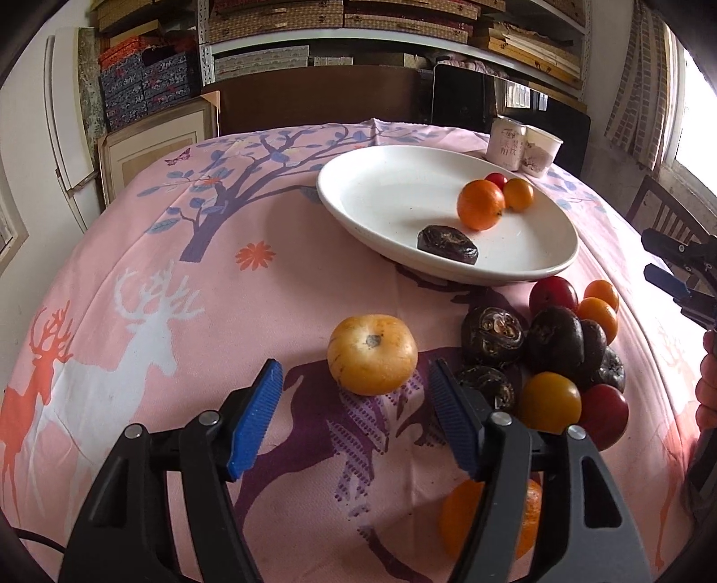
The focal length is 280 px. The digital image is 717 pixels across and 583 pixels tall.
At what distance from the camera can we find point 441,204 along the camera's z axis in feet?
0.851

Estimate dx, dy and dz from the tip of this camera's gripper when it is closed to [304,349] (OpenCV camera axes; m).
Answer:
(-0.028, -0.004, 0.022)

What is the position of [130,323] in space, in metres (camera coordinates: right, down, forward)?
(-0.165, 0.020, 0.153)

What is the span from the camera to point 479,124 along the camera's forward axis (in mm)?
914

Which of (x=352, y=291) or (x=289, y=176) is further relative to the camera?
(x=289, y=176)

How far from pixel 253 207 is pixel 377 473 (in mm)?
252

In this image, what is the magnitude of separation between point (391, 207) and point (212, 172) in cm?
27.6

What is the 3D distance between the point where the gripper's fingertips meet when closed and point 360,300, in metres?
0.057

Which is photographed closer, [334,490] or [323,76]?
[334,490]

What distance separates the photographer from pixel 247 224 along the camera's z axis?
0.772 ft

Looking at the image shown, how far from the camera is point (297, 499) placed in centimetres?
9.8

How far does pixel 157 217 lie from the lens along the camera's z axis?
0.252 metres

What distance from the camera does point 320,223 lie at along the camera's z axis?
235 millimetres

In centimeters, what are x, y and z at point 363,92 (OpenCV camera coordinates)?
(3.3, -80.2, 87.6)

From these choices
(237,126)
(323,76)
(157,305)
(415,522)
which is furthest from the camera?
(237,126)

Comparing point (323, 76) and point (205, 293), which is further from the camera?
point (323, 76)

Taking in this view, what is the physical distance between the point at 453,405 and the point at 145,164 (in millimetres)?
1323

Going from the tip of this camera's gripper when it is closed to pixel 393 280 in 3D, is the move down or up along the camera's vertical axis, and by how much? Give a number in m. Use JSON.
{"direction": "up", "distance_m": 0.046}

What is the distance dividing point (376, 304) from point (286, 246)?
89 mm

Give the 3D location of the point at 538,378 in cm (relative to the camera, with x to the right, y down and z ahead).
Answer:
(9.4, 4.2, 11.3)

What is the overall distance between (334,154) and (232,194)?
0.168 metres

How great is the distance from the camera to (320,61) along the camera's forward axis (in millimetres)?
813

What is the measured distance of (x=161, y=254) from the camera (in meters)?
0.207

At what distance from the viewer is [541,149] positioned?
0.336 metres

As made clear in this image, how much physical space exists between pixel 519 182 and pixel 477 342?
21.4 cm

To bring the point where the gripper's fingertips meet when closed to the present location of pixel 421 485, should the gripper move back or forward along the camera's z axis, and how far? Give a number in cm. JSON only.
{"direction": "back", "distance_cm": 2.7}

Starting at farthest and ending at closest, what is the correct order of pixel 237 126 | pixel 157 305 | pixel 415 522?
pixel 237 126 > pixel 157 305 > pixel 415 522
